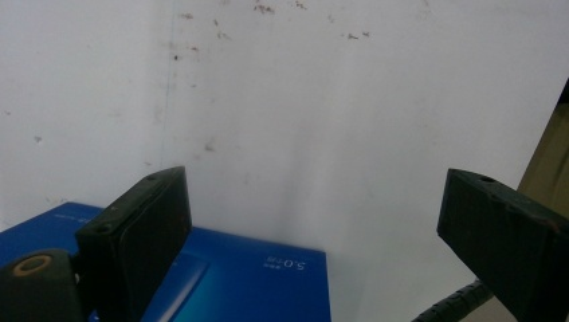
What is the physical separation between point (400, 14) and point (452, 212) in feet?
0.58

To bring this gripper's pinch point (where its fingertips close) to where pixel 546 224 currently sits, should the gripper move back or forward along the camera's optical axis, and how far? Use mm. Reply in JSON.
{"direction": "back", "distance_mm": 55}

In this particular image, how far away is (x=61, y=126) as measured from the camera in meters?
0.25

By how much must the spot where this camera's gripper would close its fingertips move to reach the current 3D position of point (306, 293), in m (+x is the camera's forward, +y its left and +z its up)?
(0.097, -0.006, -0.088)

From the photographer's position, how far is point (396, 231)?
0.26m

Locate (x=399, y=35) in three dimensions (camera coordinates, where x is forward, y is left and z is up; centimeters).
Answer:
(21.4, -8.4, 9.3)

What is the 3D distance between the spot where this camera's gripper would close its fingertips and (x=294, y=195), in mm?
141

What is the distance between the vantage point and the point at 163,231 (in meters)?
0.08

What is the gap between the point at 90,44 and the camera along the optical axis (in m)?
0.23

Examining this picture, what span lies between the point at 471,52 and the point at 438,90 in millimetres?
34

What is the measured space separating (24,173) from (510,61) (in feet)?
1.38

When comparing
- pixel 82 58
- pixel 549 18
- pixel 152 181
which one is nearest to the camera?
pixel 152 181

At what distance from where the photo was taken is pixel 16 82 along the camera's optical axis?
24.4 centimetres

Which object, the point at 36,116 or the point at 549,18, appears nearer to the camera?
the point at 549,18

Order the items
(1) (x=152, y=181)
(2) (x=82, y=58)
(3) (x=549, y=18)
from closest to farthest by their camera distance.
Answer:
(1) (x=152, y=181) → (3) (x=549, y=18) → (2) (x=82, y=58)

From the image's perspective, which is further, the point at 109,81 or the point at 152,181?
the point at 109,81

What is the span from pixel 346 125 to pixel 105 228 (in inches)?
7.82

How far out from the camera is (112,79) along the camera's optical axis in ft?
0.78

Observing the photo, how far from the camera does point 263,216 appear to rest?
0.854 ft

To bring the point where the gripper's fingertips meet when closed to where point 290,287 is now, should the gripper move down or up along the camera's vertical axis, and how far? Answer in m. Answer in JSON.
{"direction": "down", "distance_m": 0.085}

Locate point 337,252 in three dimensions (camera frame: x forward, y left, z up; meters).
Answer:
(0.265, -0.048, -0.083)

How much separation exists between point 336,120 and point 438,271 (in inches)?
6.64

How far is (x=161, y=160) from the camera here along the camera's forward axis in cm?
25.3

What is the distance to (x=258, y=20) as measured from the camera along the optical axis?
21.8 cm

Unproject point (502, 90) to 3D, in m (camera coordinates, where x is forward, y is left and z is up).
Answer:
(0.219, -0.165, 0.054)

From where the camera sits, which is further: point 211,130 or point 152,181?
point 211,130

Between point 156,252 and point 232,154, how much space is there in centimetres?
17.6
